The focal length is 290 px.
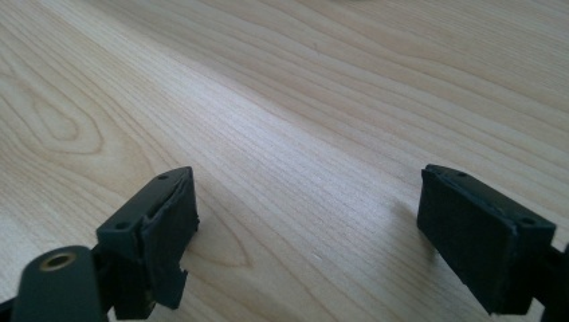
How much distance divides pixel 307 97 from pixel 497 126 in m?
0.082

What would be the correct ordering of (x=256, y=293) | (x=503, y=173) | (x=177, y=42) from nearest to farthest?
(x=256, y=293), (x=503, y=173), (x=177, y=42)

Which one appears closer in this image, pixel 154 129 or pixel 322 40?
pixel 154 129

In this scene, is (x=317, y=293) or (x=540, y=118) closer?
(x=317, y=293)

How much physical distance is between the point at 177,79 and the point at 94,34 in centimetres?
6.0

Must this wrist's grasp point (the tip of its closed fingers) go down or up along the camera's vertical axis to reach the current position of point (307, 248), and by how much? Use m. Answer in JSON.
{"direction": "down", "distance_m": 0.023}

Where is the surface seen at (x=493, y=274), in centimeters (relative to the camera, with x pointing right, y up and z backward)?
(4.5, -2.4, -6.2)

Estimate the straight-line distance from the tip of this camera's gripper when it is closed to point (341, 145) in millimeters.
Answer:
20

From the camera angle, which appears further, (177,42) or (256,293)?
(177,42)

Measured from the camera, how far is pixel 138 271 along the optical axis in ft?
0.192

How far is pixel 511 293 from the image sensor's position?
2.36 inches

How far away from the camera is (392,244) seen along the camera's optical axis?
100 millimetres

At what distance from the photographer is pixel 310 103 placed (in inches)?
5.08

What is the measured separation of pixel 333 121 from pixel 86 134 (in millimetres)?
104

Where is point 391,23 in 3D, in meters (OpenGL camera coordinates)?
(0.057, 0.074, -0.156)

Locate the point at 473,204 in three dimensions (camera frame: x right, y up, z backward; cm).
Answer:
(4.3, -1.0, -6.6)

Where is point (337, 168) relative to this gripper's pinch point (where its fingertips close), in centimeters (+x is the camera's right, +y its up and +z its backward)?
(1.2, 0.4, -0.1)

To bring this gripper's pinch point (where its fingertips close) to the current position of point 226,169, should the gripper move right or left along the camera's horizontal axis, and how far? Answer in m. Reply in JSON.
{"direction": "left", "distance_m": 0.031}

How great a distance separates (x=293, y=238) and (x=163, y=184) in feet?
0.156

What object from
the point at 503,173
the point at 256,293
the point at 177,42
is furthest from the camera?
the point at 177,42

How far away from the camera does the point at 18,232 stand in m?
0.101

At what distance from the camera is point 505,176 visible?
0.113 meters

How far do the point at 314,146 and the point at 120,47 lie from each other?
0.112m

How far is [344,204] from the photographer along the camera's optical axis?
0.107 meters

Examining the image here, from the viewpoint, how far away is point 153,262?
62mm

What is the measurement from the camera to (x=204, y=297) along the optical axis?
9.2 centimetres
